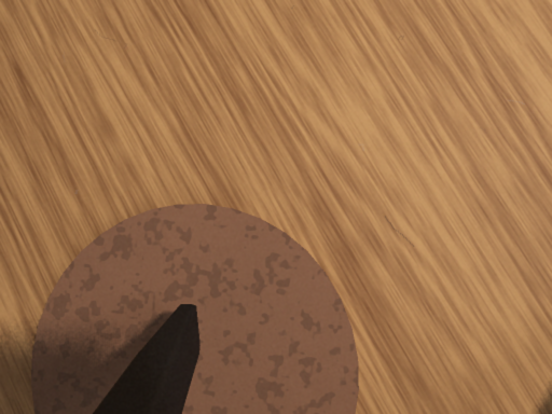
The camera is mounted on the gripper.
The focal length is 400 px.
1. I need to know if point 550,280 is closer than 300 millimetres to the camera. Yes or no?
Yes
2. Estimate the camera's range to the coaster near 239,298. Measure in mm. Tell me briefly.
I'd say 109 millimetres.
3. Measure the straight-line distance from the coaster near 239,298 to point 114,151. Measure in mm. Tell me briefly.
Roughly 58 millimetres in a straight line.
4. Could you estimate how far point 285,54 is from the camera (mm)? Tell me briefly.
Somewhere near 118 millimetres.
5. What is the true 3D distance from point 550,280 to point 7,140 (mm)? Tell me briefly.
Somewhere around 163 millimetres.
6. How far off is point 285,54 from point 321,163 (mm)? Tell me briefly.
Roughly 35 millimetres in a straight line.
7. Give me the range from the camera to point 483,183. Measure in mm. Tell me briefly.
Roughly 110 millimetres from the viewpoint.
